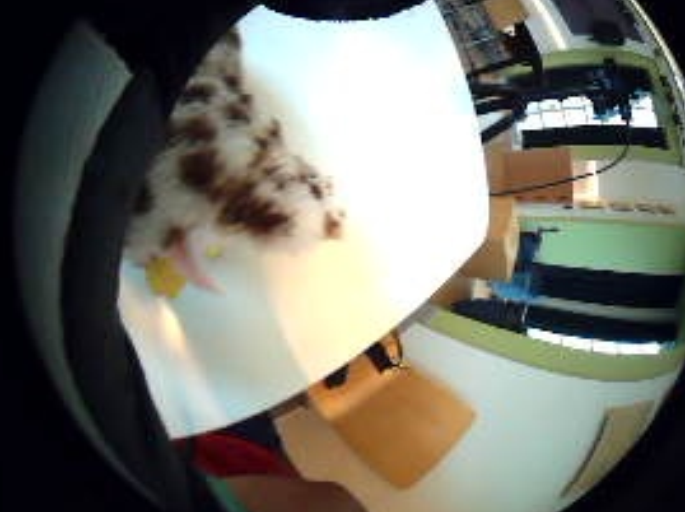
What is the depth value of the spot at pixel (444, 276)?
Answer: 24.8cm
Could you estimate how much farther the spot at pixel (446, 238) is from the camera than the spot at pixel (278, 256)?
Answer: 10.6cm
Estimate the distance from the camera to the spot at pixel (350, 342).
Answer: 17.4cm
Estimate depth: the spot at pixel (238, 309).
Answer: 11.7cm
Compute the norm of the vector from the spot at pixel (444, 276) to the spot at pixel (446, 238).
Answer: 5.5cm
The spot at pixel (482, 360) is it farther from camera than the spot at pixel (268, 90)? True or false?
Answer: True
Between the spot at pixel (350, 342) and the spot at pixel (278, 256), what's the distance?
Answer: 10.7cm
